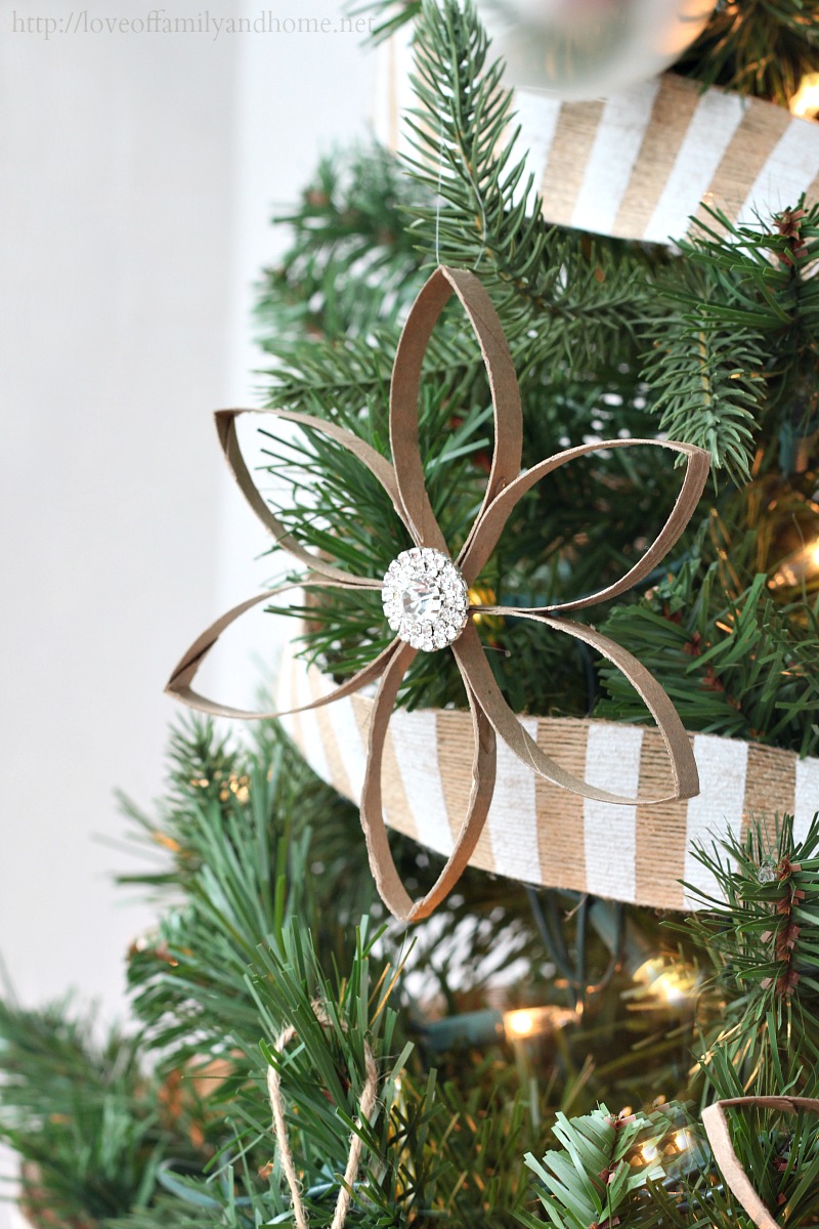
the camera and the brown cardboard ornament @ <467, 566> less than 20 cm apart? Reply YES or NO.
NO.

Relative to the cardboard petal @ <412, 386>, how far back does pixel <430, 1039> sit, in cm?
6.3 cm.

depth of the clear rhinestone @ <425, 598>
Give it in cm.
31.5 cm.

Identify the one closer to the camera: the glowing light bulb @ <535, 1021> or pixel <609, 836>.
Pixel <609, 836>.

